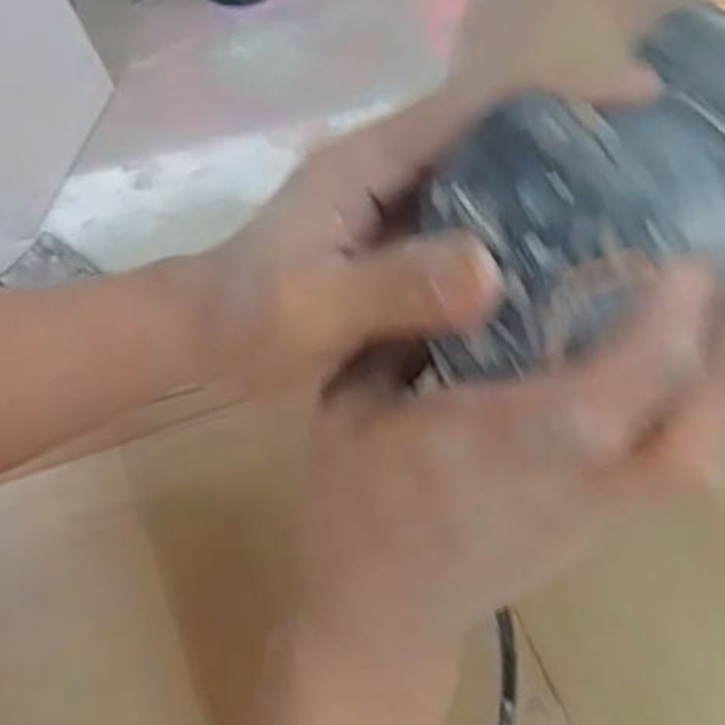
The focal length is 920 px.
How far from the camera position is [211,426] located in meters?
0.712

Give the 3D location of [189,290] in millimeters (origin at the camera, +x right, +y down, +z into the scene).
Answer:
(-53, -22, 272)

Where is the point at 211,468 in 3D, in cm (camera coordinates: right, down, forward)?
(-12.2, 8.3, 71.6)

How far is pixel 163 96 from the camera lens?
149.3 cm

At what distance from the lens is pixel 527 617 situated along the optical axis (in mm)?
678

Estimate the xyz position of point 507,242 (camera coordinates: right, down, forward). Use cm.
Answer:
(3.1, -2.7, 21.0)

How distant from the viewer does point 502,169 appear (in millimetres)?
210

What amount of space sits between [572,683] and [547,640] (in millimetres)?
32

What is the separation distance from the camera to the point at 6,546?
0.680 meters

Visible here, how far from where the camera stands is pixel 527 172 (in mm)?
204

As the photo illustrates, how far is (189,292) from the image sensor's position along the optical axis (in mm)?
272

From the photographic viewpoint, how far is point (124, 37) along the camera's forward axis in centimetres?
152.0

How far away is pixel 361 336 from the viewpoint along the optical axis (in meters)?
0.233
